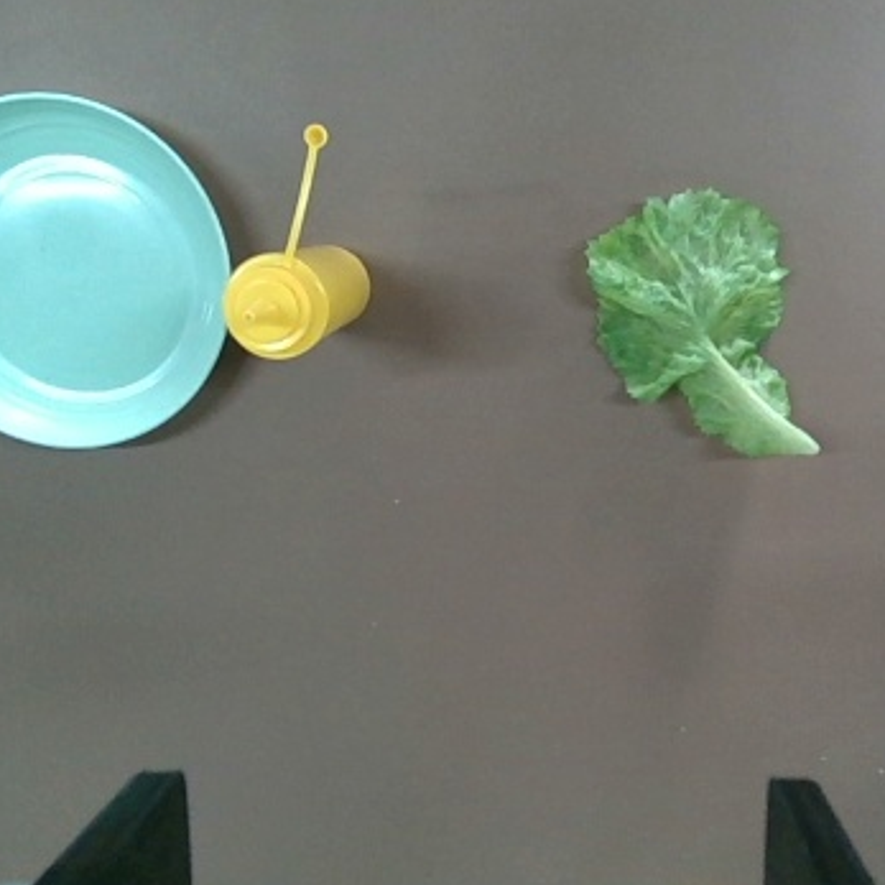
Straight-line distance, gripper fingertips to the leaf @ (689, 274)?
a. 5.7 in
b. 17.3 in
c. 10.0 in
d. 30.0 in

b

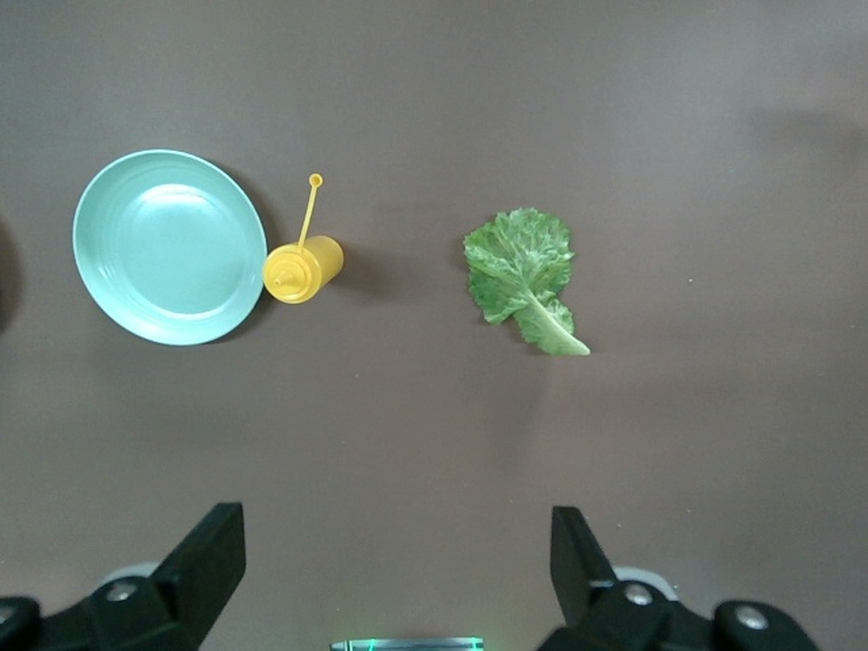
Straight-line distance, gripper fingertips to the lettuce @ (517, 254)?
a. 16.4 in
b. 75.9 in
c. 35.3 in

a

